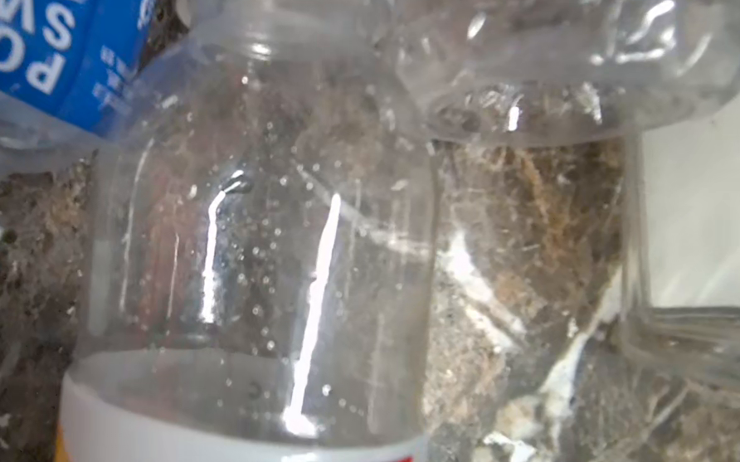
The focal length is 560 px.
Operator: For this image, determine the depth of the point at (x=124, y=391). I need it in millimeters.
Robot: It's about 75 millimeters away.
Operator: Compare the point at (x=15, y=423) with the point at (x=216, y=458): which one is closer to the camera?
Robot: That would be the point at (x=216, y=458).
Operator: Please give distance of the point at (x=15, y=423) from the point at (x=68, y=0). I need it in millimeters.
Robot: approx 97 millimeters
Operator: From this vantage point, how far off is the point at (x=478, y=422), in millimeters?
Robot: Estimated at 155 millimeters.
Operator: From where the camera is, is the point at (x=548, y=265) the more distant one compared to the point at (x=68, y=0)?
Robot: yes
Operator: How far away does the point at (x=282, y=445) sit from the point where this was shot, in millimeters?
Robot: I'd say 74 millimeters.
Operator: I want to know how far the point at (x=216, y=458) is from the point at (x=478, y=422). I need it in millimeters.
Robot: It comes to 97 millimeters.
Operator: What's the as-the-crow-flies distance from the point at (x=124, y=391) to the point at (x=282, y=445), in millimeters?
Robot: Looks like 24 millimeters.
